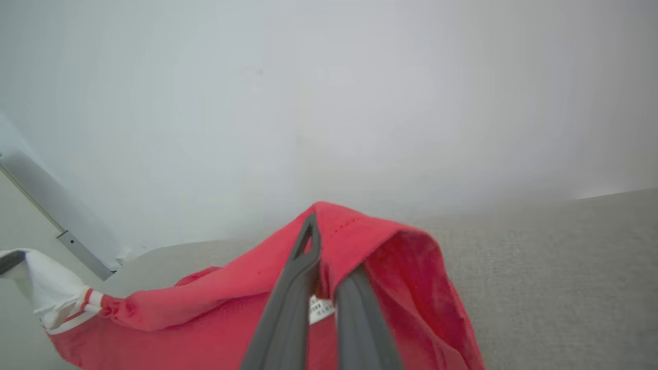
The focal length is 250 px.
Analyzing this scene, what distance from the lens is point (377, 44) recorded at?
0.36 meters

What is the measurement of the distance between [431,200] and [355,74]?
0.825 ft

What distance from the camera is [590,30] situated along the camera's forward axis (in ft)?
1.12

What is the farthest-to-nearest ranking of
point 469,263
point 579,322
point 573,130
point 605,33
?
point 573,130 → point 605,33 → point 469,263 → point 579,322

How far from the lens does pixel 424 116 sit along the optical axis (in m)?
0.40

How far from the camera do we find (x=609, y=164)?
1.421 feet

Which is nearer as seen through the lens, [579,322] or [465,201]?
[579,322]

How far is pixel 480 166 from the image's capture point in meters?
0.42

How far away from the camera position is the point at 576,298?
0.18 meters

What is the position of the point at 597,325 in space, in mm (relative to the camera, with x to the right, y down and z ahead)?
(182, 82, 162)

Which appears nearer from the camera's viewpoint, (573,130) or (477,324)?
(477,324)

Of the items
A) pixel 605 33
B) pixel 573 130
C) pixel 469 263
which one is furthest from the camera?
pixel 573 130

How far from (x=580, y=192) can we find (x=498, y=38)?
336 mm

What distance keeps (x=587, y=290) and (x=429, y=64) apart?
0.33 metres

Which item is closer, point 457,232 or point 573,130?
point 457,232

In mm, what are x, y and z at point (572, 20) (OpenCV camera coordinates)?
(348, -262, 340)

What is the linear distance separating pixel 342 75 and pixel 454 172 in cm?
24.6

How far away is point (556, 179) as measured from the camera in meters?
0.44

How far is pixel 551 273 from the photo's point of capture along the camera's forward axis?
206 millimetres

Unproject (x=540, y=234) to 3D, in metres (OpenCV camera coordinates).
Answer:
(0.208, 0.029, 0.244)

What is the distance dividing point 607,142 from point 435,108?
318 millimetres

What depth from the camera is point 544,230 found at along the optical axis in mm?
246

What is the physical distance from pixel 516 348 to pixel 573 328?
0.04 m
